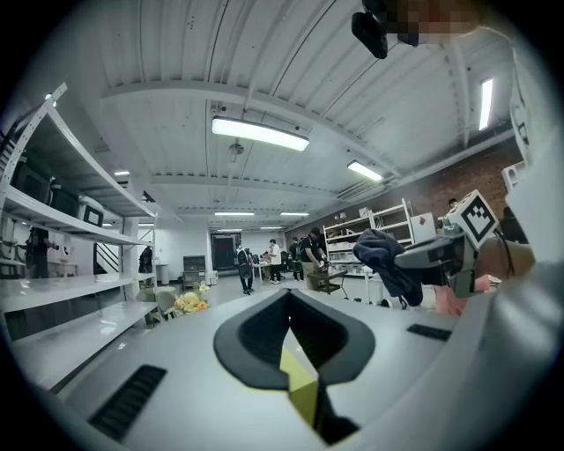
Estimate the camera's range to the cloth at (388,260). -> About 0.6 feet.
